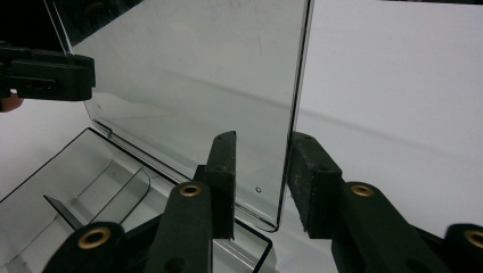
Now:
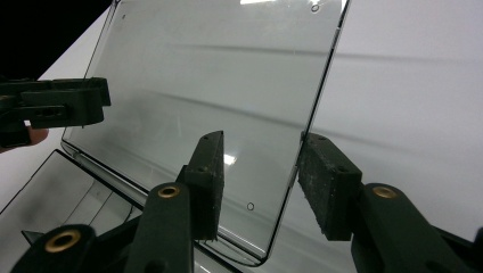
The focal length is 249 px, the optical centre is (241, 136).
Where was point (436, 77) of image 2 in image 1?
[409, 120]
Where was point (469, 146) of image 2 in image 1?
[427, 173]
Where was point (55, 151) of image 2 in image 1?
[87, 130]
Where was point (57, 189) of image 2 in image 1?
[80, 163]
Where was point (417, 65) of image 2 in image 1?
[397, 109]
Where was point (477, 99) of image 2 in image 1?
[435, 140]
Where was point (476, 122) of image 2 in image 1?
[433, 156]
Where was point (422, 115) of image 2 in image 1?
[396, 146]
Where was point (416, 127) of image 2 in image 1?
[391, 155]
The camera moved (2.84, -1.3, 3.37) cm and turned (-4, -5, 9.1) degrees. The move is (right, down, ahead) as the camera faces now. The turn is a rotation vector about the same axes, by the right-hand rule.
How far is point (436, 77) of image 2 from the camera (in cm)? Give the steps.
In image 1: (409, 120)
Lens distortion: small
With the camera's turn undone = (409, 120) rotated by (4, 5, -9.1) degrees = (438, 70)
Shift in y = 70 − 77 = -7 px, too small to triangulate
Estimated depth ≈ 15.2 cm
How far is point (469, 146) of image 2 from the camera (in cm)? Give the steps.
In image 1: (427, 173)
Lens distortion: small
With the camera's turn undone = (427, 173) rotated by (4, 5, -9.1) degrees = (465, 124)
Shift in y = 124 − 146 = -22 px
Pixels from centre = 124 − 136 = -12 px
Depth = (focal length × move down − pixels from centre × move ahead) / shift = (249 × (-1.3) − (-12) × 3.37) / (-22) = (-323.7 − (-40.44)) / (-22) = -283.26 / (-22) = 12.9 cm
